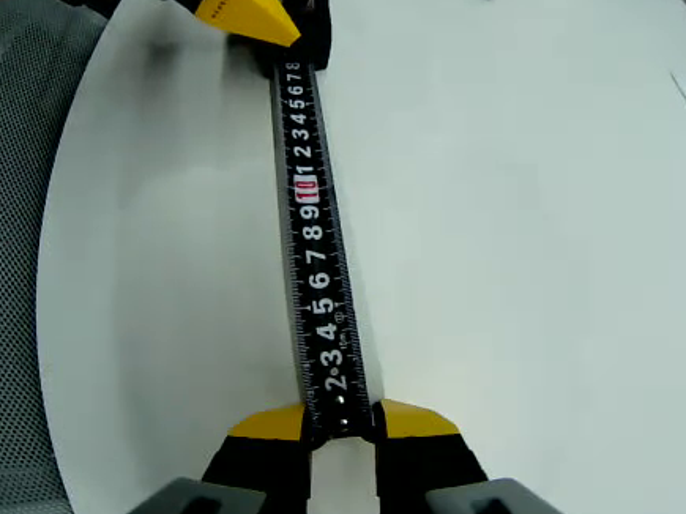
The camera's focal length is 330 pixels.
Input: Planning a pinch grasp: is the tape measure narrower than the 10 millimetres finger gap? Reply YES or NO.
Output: NO
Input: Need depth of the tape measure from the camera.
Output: 121 millimetres
